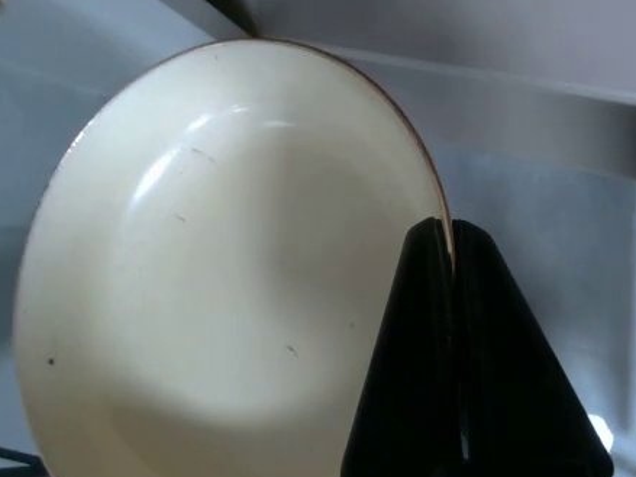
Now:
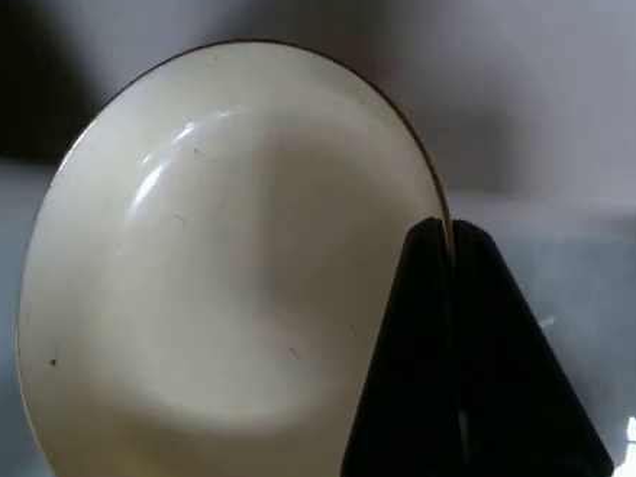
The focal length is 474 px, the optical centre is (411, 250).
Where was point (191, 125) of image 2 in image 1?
moved
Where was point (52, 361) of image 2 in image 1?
moved
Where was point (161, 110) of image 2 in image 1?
moved
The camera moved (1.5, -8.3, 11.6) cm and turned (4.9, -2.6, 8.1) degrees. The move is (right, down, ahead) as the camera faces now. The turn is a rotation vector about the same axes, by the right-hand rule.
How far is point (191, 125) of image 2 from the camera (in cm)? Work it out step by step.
Match in image 1: it moved, so can't triangulate
Estimated depth: about 17.1 cm
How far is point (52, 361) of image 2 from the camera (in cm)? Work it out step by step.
Match in image 1: it moved, so can't triangulate
Estimated depth: about 15.7 cm
